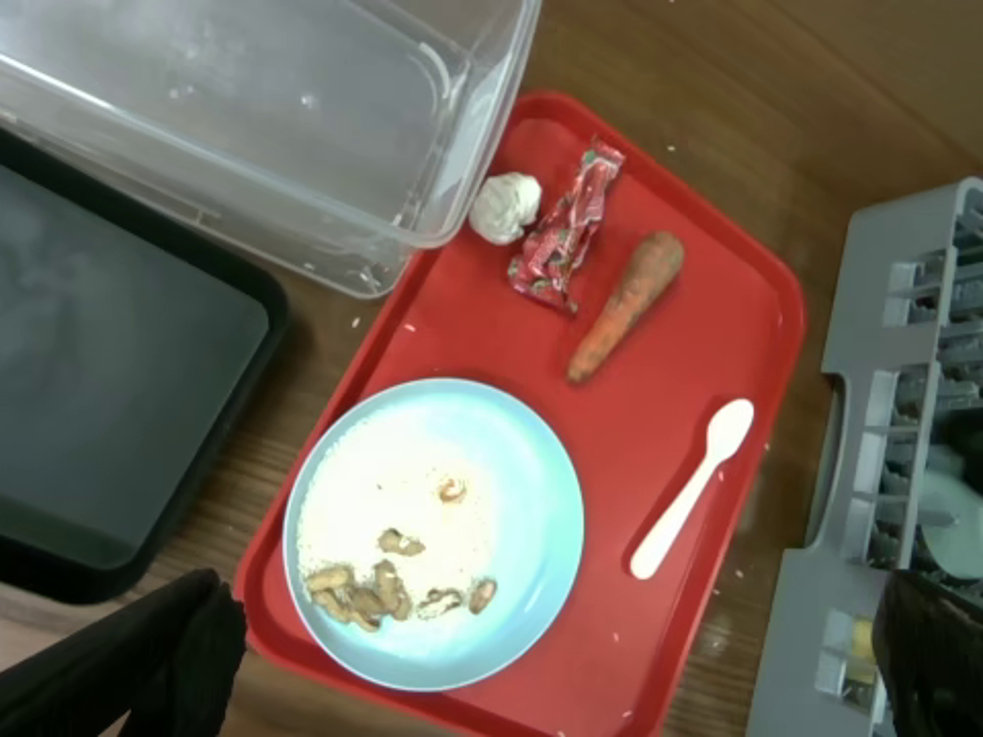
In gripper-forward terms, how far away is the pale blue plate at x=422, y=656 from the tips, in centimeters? Only counting the approach direction, the pale blue plate at x=422, y=656 is forward of the fingertip plane by 21.0 centimeters.
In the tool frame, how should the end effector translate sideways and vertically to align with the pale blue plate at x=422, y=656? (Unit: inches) The alignment correction needed for the pale blue plate at x=422, y=656 in the tool frame is 3.2 inches to the left and 10.1 inches down.
